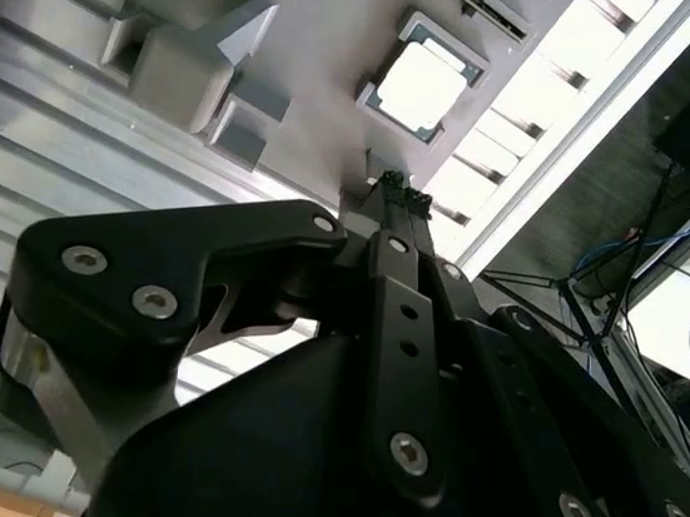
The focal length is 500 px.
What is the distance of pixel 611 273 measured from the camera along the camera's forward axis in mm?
1367

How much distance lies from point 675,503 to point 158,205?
1.166ft

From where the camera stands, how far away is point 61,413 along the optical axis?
0.073 m

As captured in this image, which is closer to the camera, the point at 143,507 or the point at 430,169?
the point at 143,507

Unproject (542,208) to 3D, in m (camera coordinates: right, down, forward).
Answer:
(0.528, -0.134, 1.309)

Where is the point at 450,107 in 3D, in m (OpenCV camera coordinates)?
(0.064, -0.092, 0.297)

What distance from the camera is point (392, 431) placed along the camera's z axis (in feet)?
0.217

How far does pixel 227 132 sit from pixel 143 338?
10.36 inches

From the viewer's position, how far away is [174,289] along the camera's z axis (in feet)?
0.255

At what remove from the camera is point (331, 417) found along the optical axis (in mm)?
73

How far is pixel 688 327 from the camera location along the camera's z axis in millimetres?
1332

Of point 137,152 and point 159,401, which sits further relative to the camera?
point 137,152

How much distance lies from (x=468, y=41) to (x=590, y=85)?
87 mm

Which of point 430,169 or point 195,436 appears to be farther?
point 430,169

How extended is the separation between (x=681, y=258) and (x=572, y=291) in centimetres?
26.8

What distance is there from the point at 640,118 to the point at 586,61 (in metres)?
1.042

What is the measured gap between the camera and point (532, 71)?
304mm

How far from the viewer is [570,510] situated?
0.066 m

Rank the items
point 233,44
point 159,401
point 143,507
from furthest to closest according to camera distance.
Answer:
point 233,44, point 159,401, point 143,507

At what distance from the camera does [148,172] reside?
354mm

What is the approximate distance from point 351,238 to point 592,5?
0.259 metres

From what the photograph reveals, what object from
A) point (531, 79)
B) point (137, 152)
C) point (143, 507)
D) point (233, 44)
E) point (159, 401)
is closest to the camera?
point (143, 507)

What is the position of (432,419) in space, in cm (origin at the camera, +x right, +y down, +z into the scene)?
(1.3, 2.3, 7.1)
